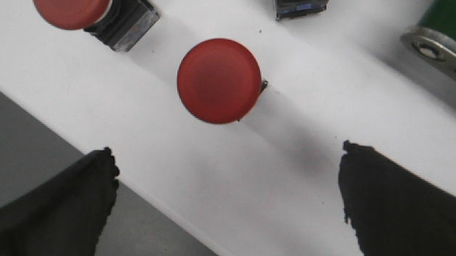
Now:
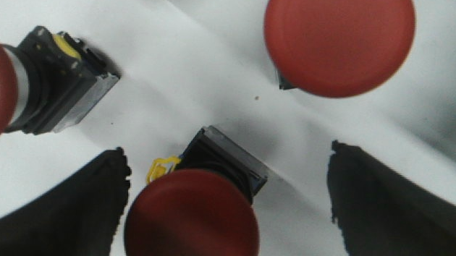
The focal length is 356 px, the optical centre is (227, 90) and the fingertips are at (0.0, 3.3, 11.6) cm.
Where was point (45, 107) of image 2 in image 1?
[116, 18]
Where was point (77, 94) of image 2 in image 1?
[136, 15]
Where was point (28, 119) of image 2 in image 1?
[106, 24]
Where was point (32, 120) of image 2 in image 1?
[107, 27]
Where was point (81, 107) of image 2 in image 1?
[133, 34]
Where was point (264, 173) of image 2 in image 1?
[265, 81]
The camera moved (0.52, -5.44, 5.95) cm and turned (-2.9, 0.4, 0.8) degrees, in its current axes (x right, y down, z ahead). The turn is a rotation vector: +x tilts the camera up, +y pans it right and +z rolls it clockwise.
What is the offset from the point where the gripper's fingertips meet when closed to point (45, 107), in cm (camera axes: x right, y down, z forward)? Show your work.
Same point in image 1: (116, 18)
Lens distortion: small
Corrected for the turn = (116, 18) rotated by (2.9, -0.4, -0.8) degrees = (111, 0)
Shift in y = 0 − 107 = -107 px
Pixels from centre = 0 − 90 = -90 px
Depth = (focal length × move down − pixels from centre × move ahead) / shift = (356 × (-5.44) − (-90) × 5.95) / (-107) = (-1936.64 − (-535.5)) / (-107) = -1401.14 / (-107) = 13.1 cm
Right of the camera = (x − centre x) × depth / focal length = (45 − 227) × 13.1 / 356 = -6.7 cm
Down from the camera = (y − centre y) × depth / focal length = (107 − 90) × 13.1 / 356 = 0.6 cm
From the fingertips = (right, down, depth) − fingertips = (-6.7, 0.6, 13.1) − (0.0, 3.3, 11.6) = (-6.7, -2.7, 1.5) cm
Would the fingertips close on that exact spot? no
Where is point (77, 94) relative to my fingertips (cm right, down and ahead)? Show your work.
Same point in image 1: (136, 15)
Lens distortion: small
Corrected for the turn = (136, 15) rotated by (2.9, -0.4, -0.8) degrees = (131, -3)
Shift in y = -3 − 94 = -97 px
Pixels from centre = -3 − 90 = -93 px
Depth = (focal length × move down − pixels from centre × move ahead) / shift = (356 × (-5.44) − (-93) × 5.95) / (-97) = (-1936.64 − (-553.35)) / (-97) = -1383.29 / (-97) = 14.3 cm
Right of the camera = (x − centre x) × depth / focal length = (77 − 227) × 14.3 / 356 = -6.0 cm
Down from the camera = (y − centre y) × depth / focal length = (94 − 90) × 14.3 / 356 = 0.2 cm
From the fingertips = (right, down, depth) − fingertips = (-6.0, 0.2, 14.3) − (0.0, 3.3, 11.6) = (-6.0, -3.1, 2.7) cm
Would the fingertips close on that exact spot? no
